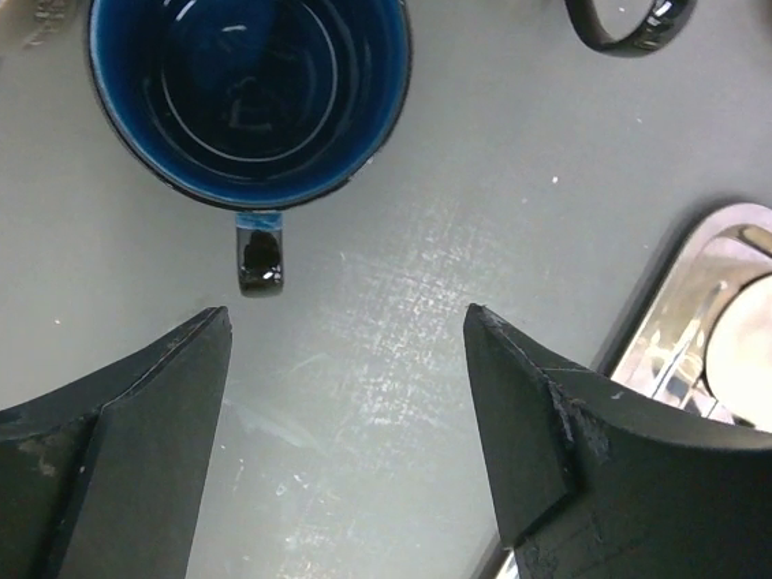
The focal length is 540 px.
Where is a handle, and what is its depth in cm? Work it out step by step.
Pixel: (260, 230)
Edges: (239, 255), (282, 254)
Size in the image = sqrt((282 - 239)^2 + (255 - 254)^2) = 43 px
True size: about 1.4 cm
Distance = focal length * true size / size in the image = 540 * 1.4 / 43 = 17.6 cm
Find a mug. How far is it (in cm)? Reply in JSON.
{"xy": [250, 47], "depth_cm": 22.2}
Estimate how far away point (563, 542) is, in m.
0.081
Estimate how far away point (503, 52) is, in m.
0.244
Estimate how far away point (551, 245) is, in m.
0.271
